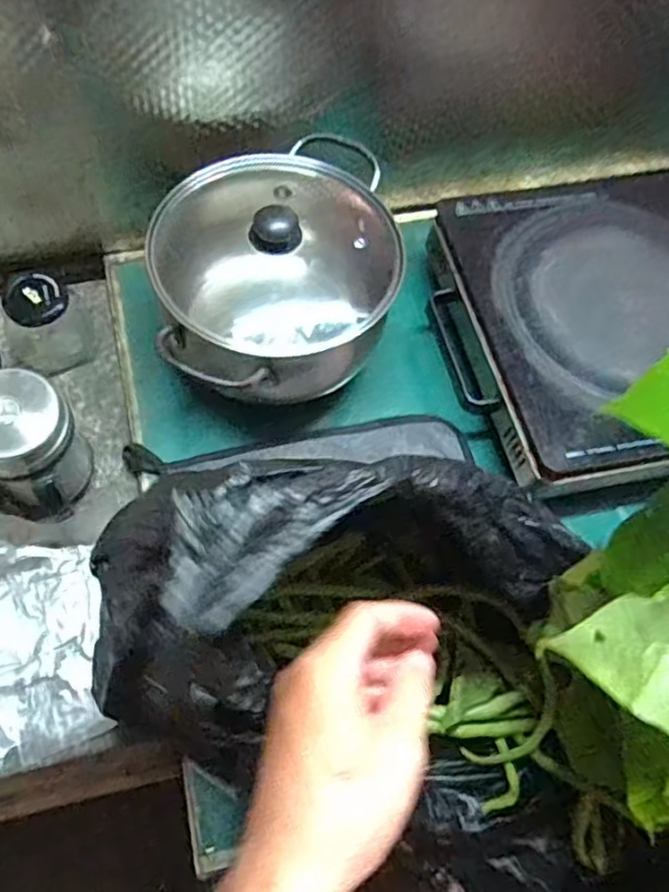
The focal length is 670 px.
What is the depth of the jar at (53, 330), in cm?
64.8
